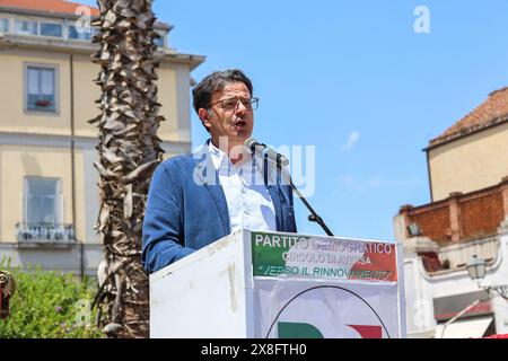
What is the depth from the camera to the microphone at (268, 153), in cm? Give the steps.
Opposite edges: (245, 142), (288, 163)
Physical size across the view ≈ 17.3 cm
Apparent size = √((288 - 245)² + (163 - 142)²) = 48 px
Focal length ≈ 1500 px
Distance = focal length × physical size / apparent size = 1500 × 17.3 / 48 = 540.6 cm
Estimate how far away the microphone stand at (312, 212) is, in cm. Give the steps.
Opposite edges: (276, 154), (330, 236)
Physical size across the view ≈ 34.2 cm
Apparent size = √((330 - 276)² + (236 - 154)²) = 98 px
Distance = focal length × physical size / apparent size = 1500 × 34.2 / 98 = 523.5 cm
